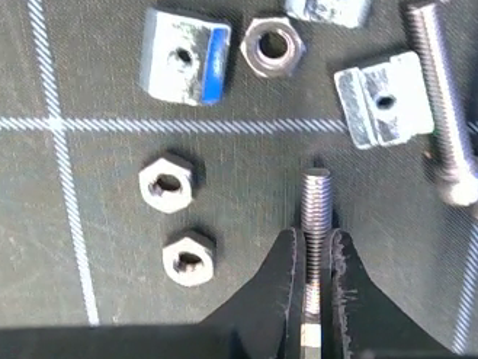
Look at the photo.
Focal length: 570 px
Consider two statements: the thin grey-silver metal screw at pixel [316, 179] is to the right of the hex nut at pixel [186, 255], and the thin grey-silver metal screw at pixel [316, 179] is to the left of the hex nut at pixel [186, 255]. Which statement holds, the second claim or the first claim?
the first claim
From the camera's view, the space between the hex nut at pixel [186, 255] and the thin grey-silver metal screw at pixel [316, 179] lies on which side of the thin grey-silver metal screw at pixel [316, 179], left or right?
left
